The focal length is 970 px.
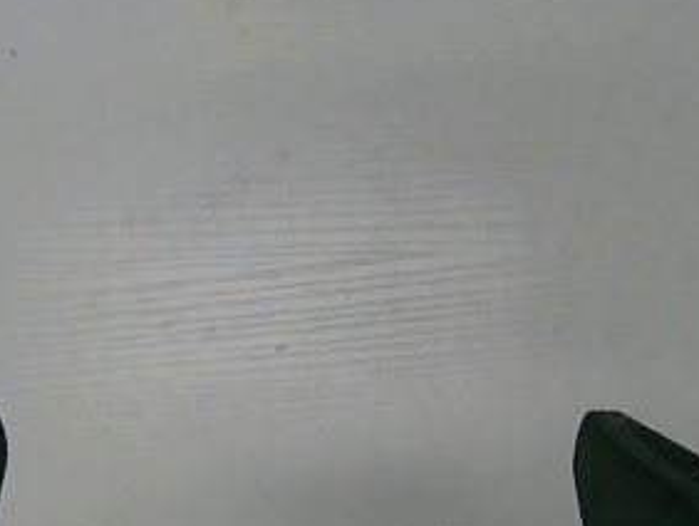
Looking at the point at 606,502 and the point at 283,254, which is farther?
the point at 283,254

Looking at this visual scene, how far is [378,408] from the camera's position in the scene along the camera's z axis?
36.2cm

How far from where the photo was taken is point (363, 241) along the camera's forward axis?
0.370 meters

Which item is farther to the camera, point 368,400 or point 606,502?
point 368,400

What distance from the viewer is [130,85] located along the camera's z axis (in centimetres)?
38.1

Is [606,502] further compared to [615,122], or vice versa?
[615,122]

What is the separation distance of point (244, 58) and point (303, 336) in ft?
0.363

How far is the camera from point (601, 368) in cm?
36.1

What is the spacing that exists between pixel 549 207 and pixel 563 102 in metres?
0.041

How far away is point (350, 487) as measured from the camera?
14.11 inches

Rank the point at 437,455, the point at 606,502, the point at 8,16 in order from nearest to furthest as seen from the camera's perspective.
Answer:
the point at 606,502
the point at 437,455
the point at 8,16

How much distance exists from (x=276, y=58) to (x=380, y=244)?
0.083 m

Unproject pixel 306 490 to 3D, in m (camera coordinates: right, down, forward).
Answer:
(-0.016, 0.085, 0.359)

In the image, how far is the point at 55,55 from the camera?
15.07 inches

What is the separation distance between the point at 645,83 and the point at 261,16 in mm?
150

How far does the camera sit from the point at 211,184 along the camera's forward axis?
375 millimetres

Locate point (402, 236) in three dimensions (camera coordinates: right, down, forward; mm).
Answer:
(20, -9, 370)

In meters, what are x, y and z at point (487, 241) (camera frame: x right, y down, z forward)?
(0.052, -0.008, 0.369)

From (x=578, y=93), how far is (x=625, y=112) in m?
0.019

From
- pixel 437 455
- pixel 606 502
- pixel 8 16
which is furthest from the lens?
pixel 8 16

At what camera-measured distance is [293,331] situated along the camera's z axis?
14.43 inches

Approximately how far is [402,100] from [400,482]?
0.145 m

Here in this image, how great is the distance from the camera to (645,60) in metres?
0.376
